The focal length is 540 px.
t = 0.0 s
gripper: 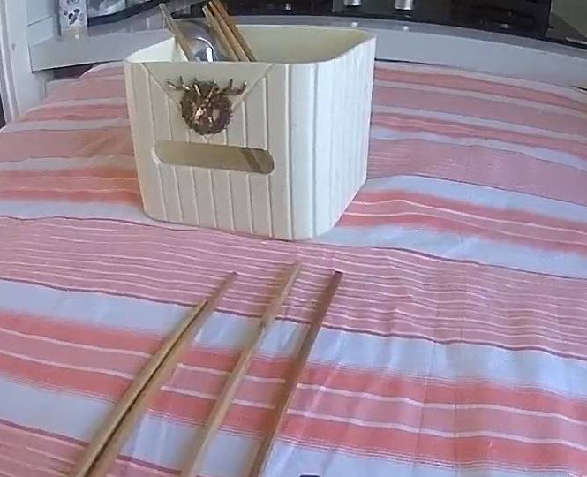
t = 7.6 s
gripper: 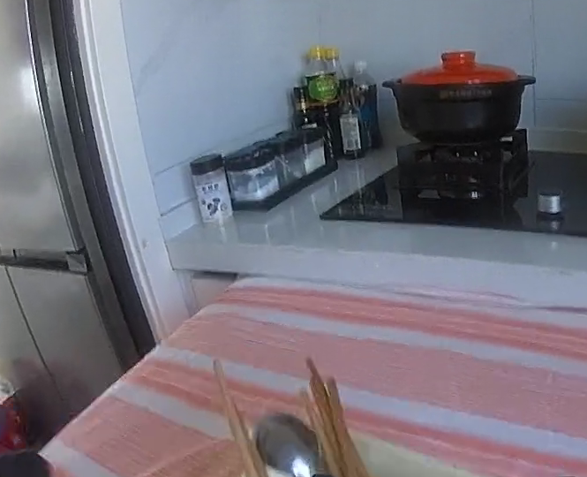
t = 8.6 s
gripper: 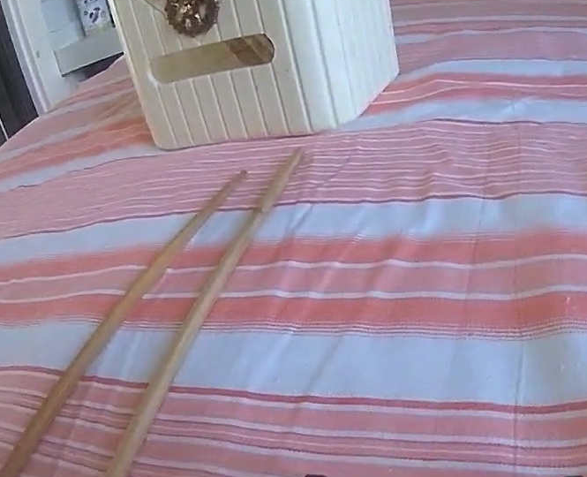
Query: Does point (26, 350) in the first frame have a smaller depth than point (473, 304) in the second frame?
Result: yes
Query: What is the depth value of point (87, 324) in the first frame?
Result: 316 millimeters
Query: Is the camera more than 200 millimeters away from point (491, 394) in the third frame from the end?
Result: yes
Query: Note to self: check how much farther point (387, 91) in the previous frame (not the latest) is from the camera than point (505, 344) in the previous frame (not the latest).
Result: 672 millimeters
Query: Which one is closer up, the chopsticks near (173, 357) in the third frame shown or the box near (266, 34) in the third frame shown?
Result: the chopsticks
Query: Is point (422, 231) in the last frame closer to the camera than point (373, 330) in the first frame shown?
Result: yes
